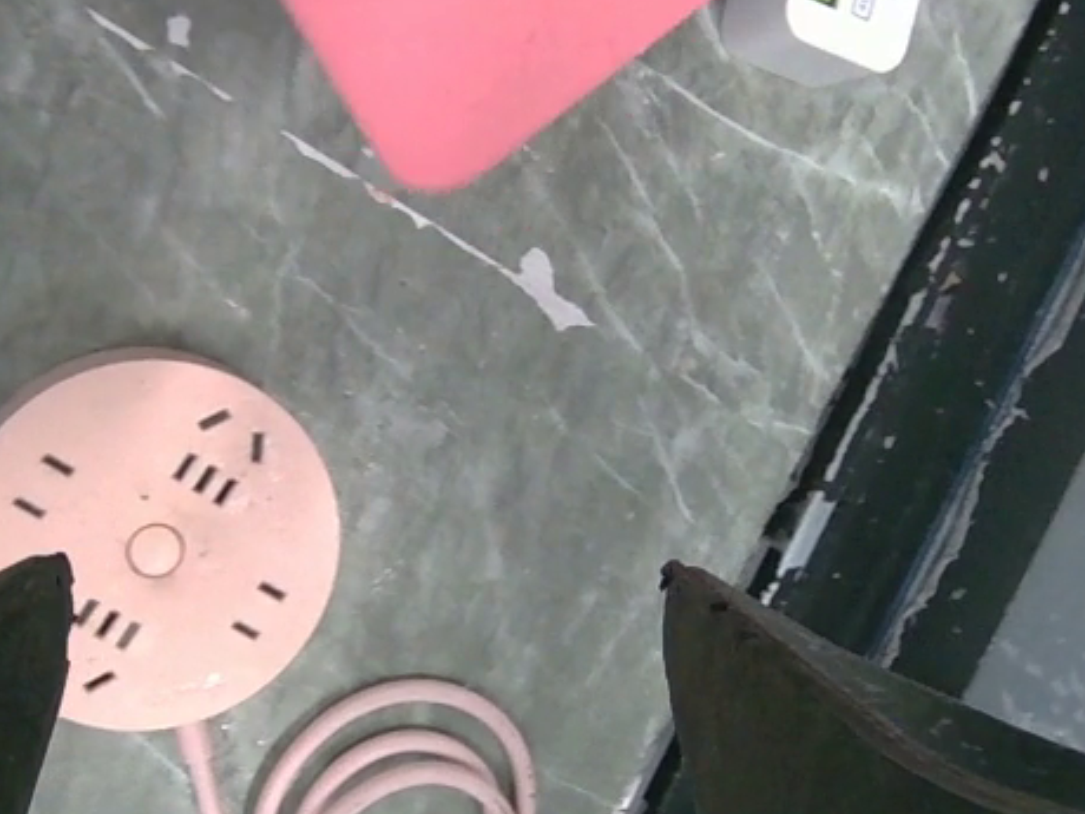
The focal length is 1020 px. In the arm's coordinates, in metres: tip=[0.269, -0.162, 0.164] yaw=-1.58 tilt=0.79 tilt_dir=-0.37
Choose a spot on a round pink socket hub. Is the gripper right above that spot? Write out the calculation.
Round pink socket hub: at (147, 470)
Going straight down, the gripper lands at: (222, 452)
Offset right in the image ≈ -0.019 m
Offset up in the image ≈ -0.004 m
Image right, in the arm's axes = (cos(yaw), sin(yaw)) = (cos(-1.58), sin(-1.58)) = (-0.009, -1.000)
Image up, in the arm's axes = (-sin(yaw), cos(yaw)) = (1.000, -0.009)
Move = offset right × image right + offset up × image up = -0.019 × (-0.009, -1.000) + (-0.004) × (1.000, -0.009) = (-0.004, 0.019) m
Target = tip + move = (0.269, -0.162) + (-0.004, 0.019) = (0.265, -0.143) m
Distance to move = √((-0.004)² + 0.019²) = 0.019 m
Lined up (within 0.02 m)? 0.019 < 0.02, so yes
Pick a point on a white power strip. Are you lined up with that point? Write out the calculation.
White power strip: at (822, 5)
Going straight down, the gripper lands at: (222, 452)
Offset right in the image ≈ 0.181 m
Offset up in the image ≈ 0.129 m
Image right, in the arm's axes = (cos(yaw), sin(yaw)) = (cos(-1.58), sin(-1.58)) = (-0.009, -1.000)
Image up, in the arm's axes = (-sin(yaw), cos(yaw)) = (1.000, -0.009)
Move = offset right × image right + offset up × image up = 0.181 × (-0.009, -1.000) + 0.129 × (1.000, -0.009) = (0.127, -0.182) m
Target = tip + move = (0.269, -0.162) + (0.127, -0.182) = (0.396, -0.344) m
Distance to move = √(0.127² + (-0.182)²) = 0.222 m
Lined up (within 0.02 m)? 0.222 ≥ 0.02, so no
